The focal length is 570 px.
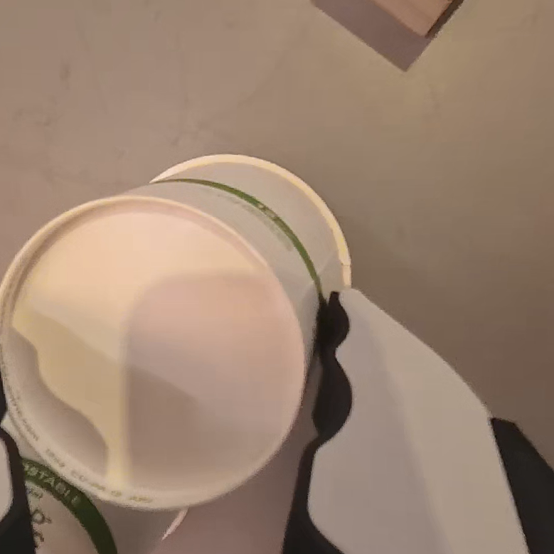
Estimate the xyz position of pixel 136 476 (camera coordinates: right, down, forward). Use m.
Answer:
(-0.029, 0.041, 0.110)

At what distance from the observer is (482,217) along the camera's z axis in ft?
0.680

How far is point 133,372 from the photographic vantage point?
10.7 cm

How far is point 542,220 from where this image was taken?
0.677ft

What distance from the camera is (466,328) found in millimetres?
212

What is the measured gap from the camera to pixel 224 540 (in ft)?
0.748

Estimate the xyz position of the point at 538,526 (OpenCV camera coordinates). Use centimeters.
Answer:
(3.1, 3.2, 7.7)

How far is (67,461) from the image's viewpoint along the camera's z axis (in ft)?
0.360

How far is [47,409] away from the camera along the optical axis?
0.359 feet

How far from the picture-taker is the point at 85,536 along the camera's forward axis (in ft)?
0.479

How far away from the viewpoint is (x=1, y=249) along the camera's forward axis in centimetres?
21.7
